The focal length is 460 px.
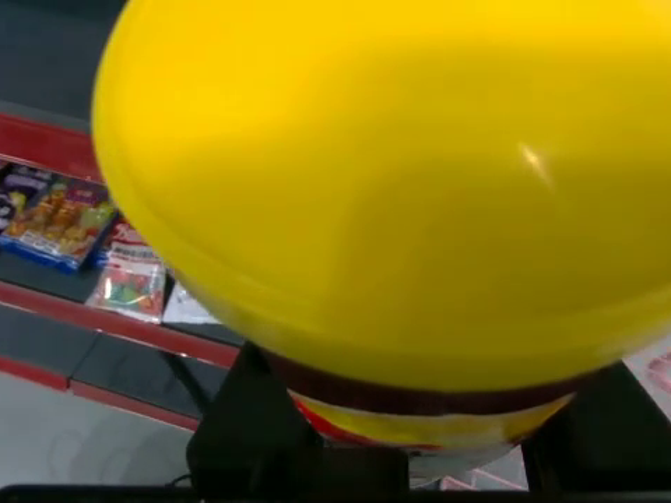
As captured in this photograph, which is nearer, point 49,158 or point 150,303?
point 49,158

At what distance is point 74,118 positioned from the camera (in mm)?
389

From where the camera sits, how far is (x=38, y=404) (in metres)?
1.17

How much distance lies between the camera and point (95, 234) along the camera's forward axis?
31.98 inches

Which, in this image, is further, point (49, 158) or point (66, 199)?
point (66, 199)

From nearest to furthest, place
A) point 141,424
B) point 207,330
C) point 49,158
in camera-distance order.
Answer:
1. point 49,158
2. point 207,330
3. point 141,424

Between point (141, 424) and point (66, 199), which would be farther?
point (141, 424)

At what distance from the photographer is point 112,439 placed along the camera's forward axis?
1120 mm

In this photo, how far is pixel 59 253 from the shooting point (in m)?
0.79

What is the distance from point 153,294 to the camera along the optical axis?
2.471ft

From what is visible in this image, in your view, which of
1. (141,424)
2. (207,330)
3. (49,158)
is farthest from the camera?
(141,424)

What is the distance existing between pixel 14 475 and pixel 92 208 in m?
0.71

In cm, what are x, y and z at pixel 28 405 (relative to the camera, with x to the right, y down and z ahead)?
(-73.1, 37.1, 116.8)

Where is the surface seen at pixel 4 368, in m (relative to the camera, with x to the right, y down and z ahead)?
(-0.790, 0.281, 1.175)

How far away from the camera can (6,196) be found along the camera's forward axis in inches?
34.80

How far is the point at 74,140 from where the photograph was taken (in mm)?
384

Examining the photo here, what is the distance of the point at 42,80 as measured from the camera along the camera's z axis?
42.1 centimetres

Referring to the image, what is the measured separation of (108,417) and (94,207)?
0.57m

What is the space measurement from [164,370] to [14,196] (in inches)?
18.92

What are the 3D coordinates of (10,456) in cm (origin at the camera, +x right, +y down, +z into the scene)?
(-74.0, 47.0, 112.2)

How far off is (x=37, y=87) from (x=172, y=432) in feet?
2.99

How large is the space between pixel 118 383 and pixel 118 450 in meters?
0.15

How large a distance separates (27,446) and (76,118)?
41.51 inches
